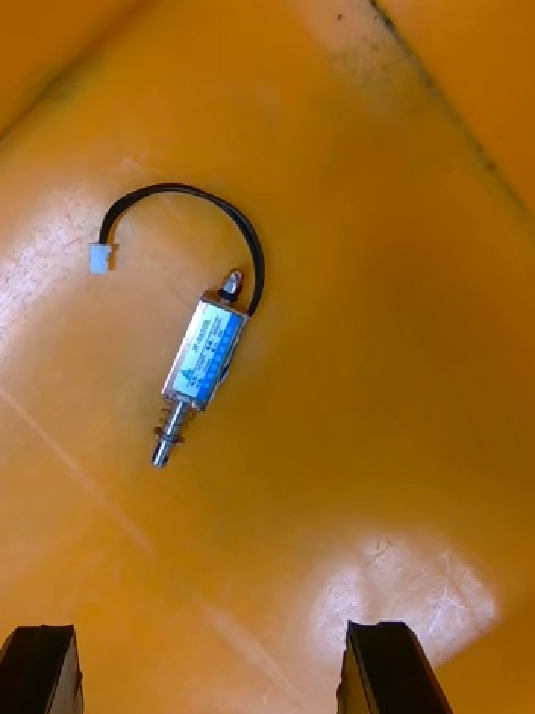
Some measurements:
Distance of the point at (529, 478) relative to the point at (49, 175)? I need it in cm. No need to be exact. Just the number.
17

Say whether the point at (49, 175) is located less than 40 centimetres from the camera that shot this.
Yes

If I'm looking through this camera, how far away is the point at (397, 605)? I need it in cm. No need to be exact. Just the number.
20

